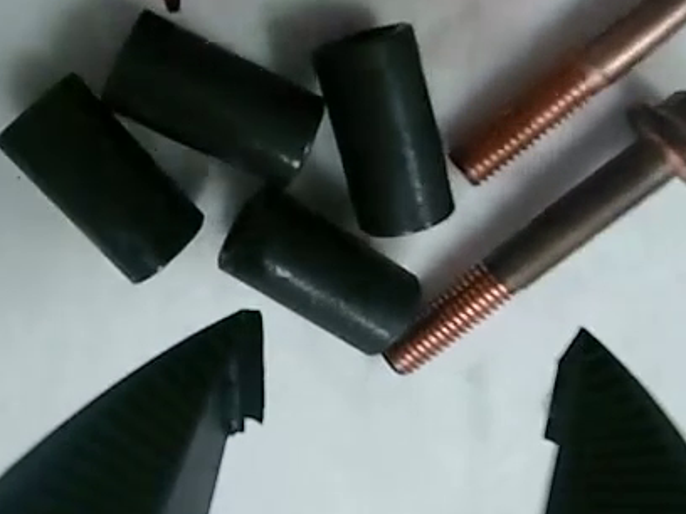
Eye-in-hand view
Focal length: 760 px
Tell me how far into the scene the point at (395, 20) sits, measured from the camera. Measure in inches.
~5.4 inches.
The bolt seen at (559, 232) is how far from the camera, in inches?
~5.7 inches.
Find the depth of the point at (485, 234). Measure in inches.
~6.0 inches.
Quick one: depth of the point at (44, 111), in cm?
~11.9 centimeters.
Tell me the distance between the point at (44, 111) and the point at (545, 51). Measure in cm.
~9.0 centimeters.
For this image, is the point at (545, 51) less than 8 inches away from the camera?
Yes.
